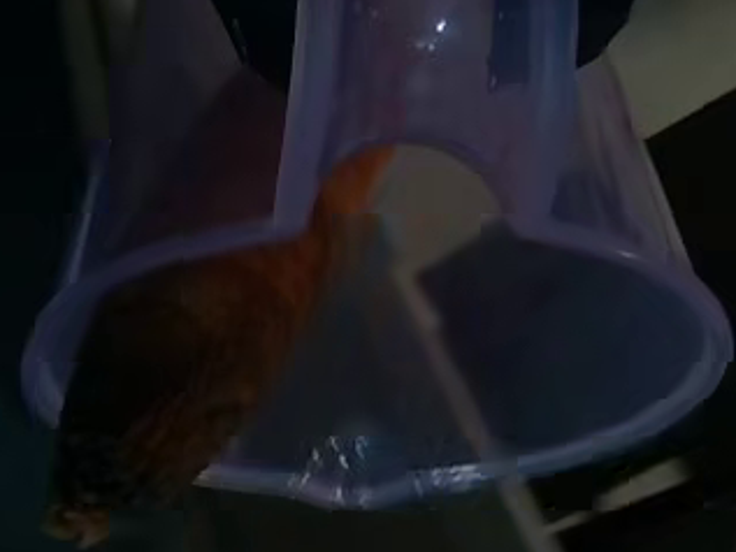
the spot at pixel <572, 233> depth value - 8.2 centimetres
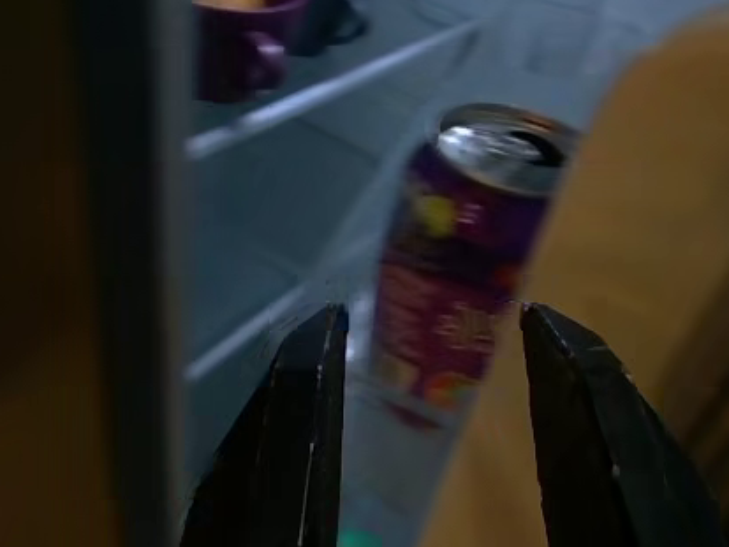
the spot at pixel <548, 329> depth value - 9.8 centimetres
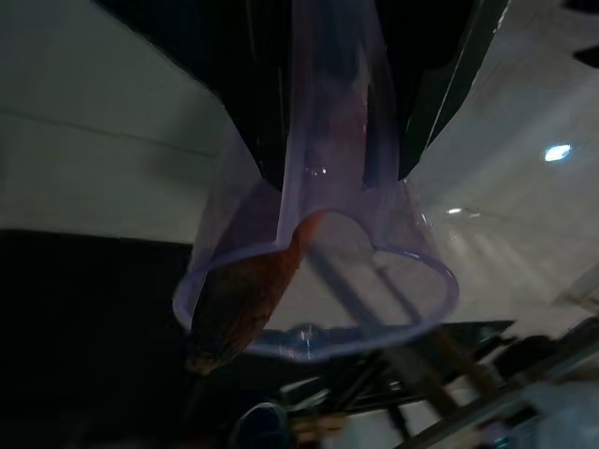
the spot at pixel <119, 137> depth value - 83.8 centimetres
